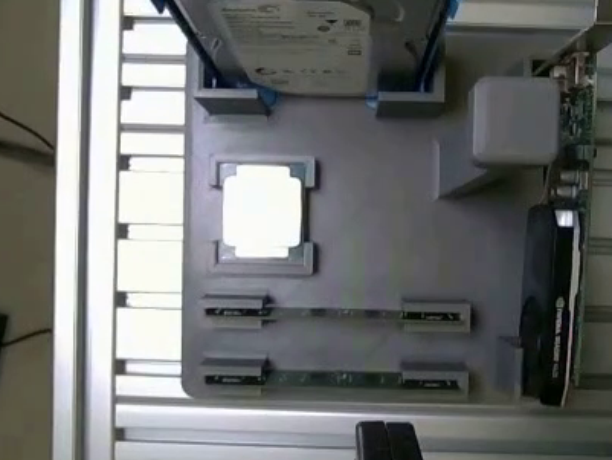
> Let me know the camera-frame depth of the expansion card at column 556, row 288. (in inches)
roughly 10.2 inches
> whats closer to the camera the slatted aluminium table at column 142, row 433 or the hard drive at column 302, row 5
the hard drive
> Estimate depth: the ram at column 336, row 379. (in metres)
roughly 0.335 metres
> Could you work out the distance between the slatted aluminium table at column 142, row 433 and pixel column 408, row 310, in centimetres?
roughly 17.5 centimetres
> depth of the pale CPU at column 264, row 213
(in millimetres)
roughly 328 millimetres
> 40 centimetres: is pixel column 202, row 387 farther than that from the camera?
no
